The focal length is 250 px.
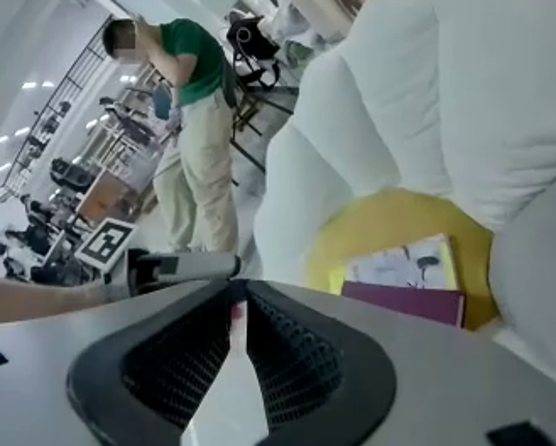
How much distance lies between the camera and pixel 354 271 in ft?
1.79

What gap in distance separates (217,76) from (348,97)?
769 mm

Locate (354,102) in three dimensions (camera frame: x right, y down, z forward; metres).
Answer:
(0.167, -0.245, 0.494)

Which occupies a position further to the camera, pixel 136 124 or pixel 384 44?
pixel 136 124

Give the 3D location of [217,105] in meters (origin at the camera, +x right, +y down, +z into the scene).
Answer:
(-0.262, -0.508, 1.016)

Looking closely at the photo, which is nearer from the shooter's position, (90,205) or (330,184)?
(330,184)

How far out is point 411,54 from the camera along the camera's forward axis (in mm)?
306

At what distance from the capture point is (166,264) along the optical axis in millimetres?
250

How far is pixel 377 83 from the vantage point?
40.2 cm

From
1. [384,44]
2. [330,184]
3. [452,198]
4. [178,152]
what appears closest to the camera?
[384,44]

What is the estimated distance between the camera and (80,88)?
108.95 inches

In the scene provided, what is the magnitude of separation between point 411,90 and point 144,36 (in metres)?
1.13

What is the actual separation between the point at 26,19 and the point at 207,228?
132.80 inches

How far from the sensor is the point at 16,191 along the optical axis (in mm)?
2965

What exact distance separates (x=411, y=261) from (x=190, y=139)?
96.7 cm

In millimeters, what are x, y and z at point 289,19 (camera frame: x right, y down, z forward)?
(61, -670, 688)

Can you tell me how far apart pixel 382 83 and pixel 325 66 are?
0.539 ft

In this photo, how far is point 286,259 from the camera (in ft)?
2.36

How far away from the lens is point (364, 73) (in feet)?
1.39

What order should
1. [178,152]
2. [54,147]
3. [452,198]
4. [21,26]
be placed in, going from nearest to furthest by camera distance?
[452,198] → [178,152] → [21,26] → [54,147]

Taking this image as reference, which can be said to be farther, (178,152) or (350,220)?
(178,152)

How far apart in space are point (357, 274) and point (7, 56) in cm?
390.5

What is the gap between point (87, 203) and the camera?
268.9 cm
